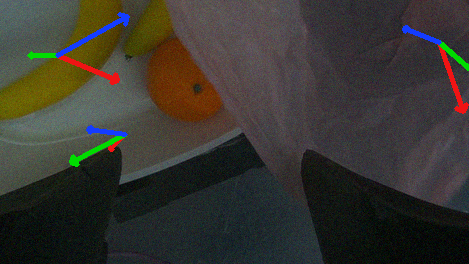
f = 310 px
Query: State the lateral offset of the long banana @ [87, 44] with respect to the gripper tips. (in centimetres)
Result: Estimate: 9.9cm left.
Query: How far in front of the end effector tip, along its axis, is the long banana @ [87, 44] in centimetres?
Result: 11.8cm along the approach axis.
